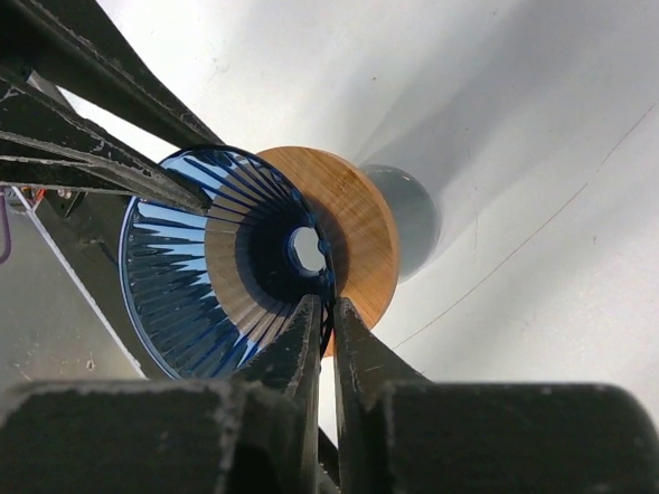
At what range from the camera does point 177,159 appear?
15.6 cm

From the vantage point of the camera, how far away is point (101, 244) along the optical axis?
464 millimetres

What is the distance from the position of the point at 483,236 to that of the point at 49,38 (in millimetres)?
260

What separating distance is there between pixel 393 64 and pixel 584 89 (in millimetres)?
124

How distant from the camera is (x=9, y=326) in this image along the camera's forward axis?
571mm

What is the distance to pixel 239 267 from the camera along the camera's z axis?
0.215 metres

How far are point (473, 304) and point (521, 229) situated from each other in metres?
0.062

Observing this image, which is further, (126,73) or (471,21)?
(471,21)

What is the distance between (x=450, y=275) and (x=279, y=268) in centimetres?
14.4

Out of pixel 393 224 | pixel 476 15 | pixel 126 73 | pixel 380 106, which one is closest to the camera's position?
pixel 126 73

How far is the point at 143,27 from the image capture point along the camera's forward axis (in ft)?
1.323

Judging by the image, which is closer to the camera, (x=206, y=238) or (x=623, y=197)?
(x=206, y=238)

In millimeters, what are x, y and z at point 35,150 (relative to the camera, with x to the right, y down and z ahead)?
(-84, -27, 124)

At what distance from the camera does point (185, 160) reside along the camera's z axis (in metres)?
0.157

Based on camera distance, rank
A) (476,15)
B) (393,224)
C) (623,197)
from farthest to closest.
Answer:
(476,15)
(623,197)
(393,224)

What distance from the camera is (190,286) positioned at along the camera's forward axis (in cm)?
20.1

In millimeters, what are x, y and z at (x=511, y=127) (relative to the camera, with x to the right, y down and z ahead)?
(118, -77, 283)

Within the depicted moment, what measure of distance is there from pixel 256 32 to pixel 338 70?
0.081 m

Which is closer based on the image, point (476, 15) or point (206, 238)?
point (206, 238)

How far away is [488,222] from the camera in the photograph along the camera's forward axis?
0.978 feet

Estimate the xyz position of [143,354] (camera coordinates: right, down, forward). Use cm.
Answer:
(-19.7, 11.5, 46.1)

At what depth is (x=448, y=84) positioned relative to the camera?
0.297 metres

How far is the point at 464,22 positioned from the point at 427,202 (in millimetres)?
120
